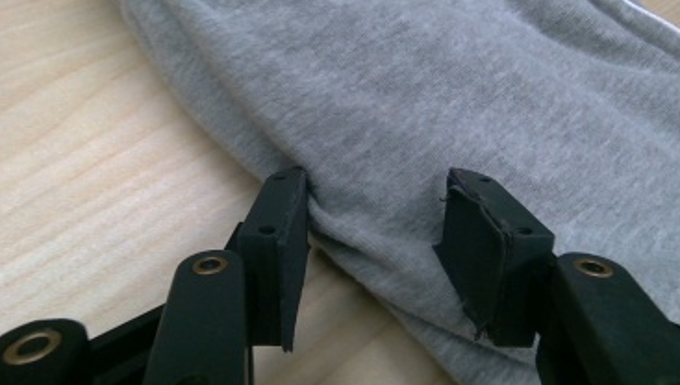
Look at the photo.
Which has the larger depth value, point x=588, y=113 or point x=278, y=141? -> point x=588, y=113
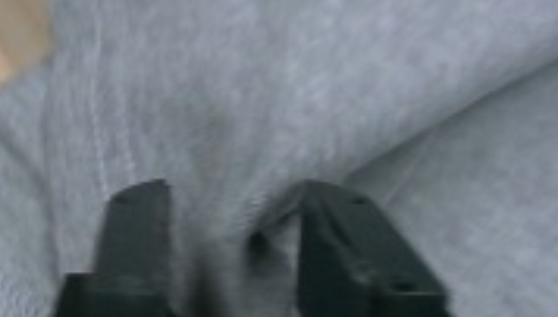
Which has the larger depth value, point x=343, y=211 or point x=42, y=80? -> point x=42, y=80
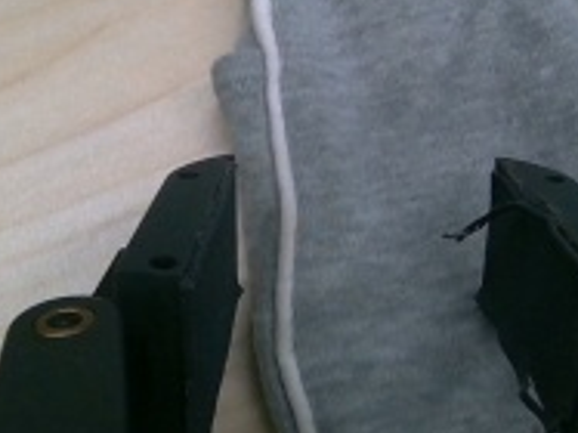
Which has the larger depth value, point x=570, y=381 or point x=261, y=146? -> point x=261, y=146
